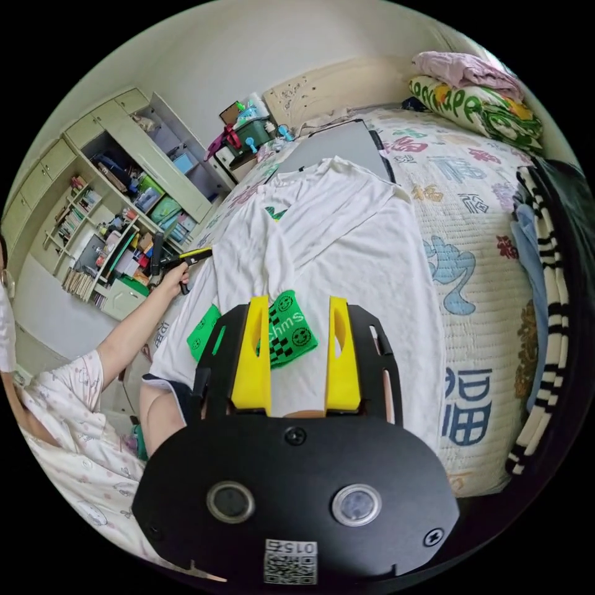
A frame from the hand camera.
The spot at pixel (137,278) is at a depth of 2.230 m.
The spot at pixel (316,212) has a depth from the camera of 0.406 m.
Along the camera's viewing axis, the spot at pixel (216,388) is 0.064 m out.
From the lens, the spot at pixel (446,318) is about 0.203 m away.
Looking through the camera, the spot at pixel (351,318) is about 0.097 m away.
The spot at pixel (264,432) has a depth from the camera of 0.045 m.
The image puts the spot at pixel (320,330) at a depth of 0.269 m.
